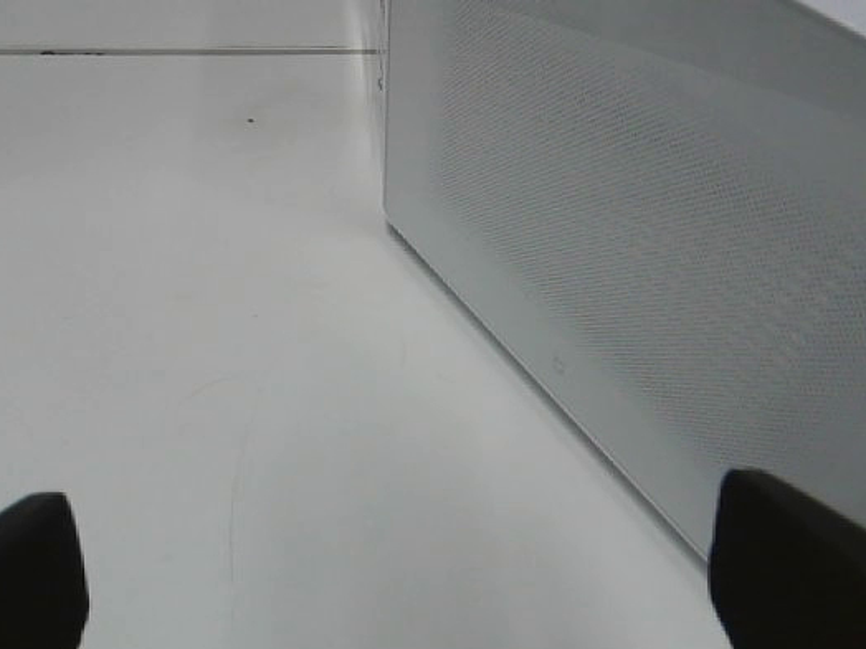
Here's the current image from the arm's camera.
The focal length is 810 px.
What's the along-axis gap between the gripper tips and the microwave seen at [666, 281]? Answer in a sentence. The remaining forward travel before the fingers are even with the microwave seen at [666, 281] is 0.224 metres.
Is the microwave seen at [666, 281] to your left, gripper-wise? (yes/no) no
